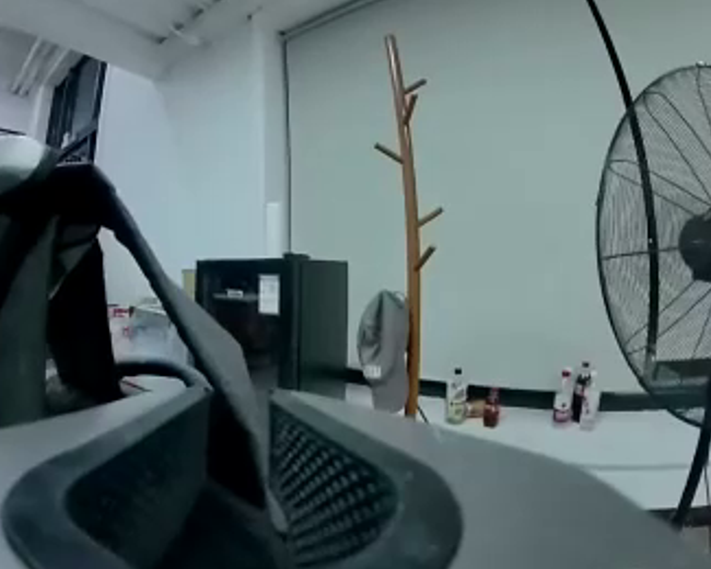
Seen from the camera, of the coat rack at pixel (410, 224) and the surface at (239, 152) the further one is the surface at (239, 152).
Looking at the surface at (478, 202) and the surface at (178, 125), what sits nearer the lens is the surface at (478, 202).
Along the camera's viewing axis, the surface at (95, 18) is 1.45 m out.
